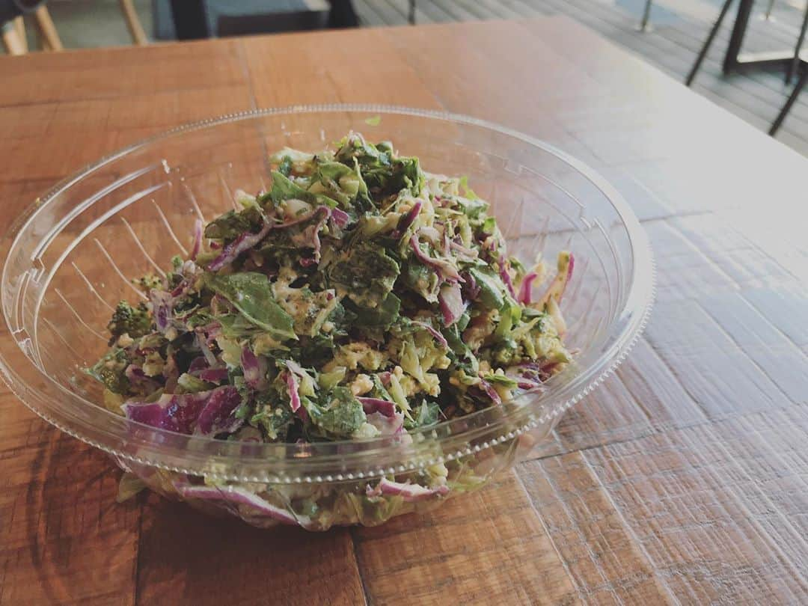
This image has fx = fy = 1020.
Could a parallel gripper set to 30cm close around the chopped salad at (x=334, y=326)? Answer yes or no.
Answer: yes
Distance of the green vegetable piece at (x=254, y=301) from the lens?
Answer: 28.6cm
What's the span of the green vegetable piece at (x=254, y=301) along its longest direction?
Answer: 3.0cm
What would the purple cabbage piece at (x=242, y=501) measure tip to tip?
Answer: 3.7cm
